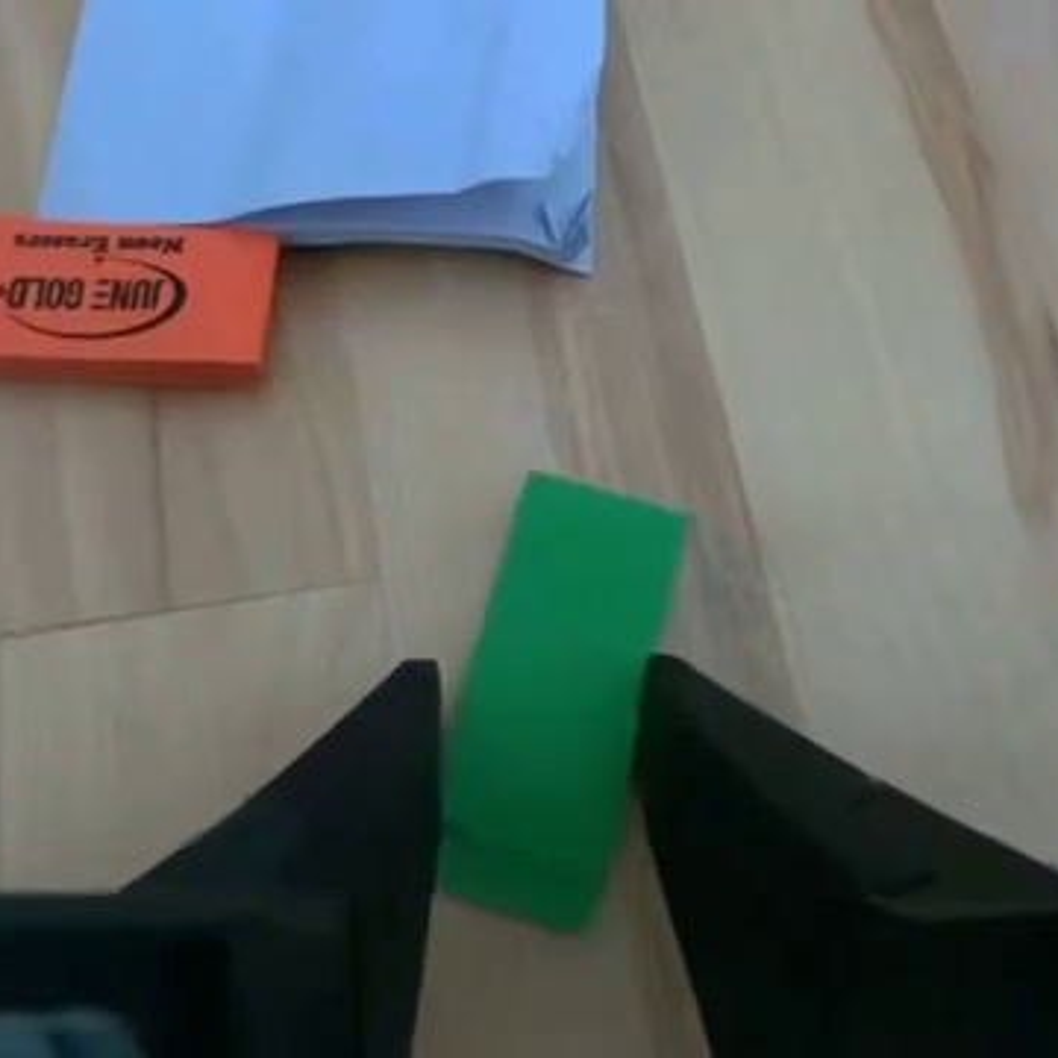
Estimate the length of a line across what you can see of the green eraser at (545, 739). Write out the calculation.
Real size ≈ 4.9 cm
Edge pixels: (509, 913), (599, 490)
Size in the image = sqrt((599 - 509)^2 + (913 - 490)^2) = 432 px
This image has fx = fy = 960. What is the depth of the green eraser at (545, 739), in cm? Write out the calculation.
Distance from the camera = focal length * real size / size in the image = 960 * 4.9 / 432 = 10.9 cm
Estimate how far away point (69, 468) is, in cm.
11.8
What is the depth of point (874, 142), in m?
0.136
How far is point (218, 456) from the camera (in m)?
0.119
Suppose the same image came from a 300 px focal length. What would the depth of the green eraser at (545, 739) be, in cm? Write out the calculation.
Distance from the camera = focal length * real size / size in the image = 300 * 4.9 / 432 = 3.4 cm
